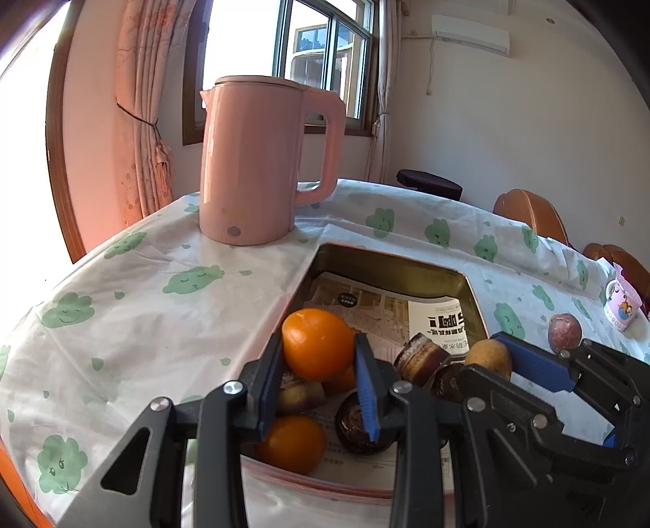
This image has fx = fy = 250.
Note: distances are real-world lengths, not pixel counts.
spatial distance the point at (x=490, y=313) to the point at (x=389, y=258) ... 14.6 cm
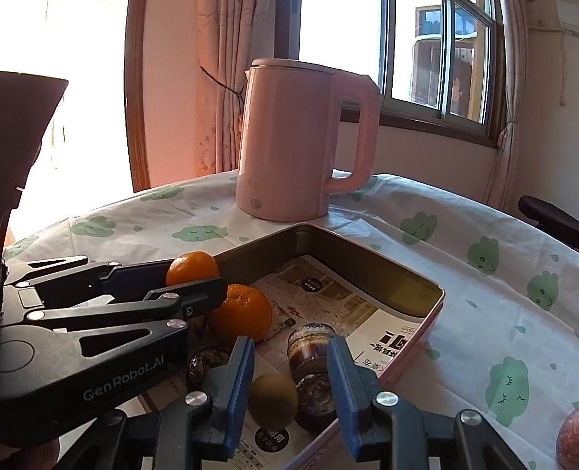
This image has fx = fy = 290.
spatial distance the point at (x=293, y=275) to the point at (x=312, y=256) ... 3.0 cm
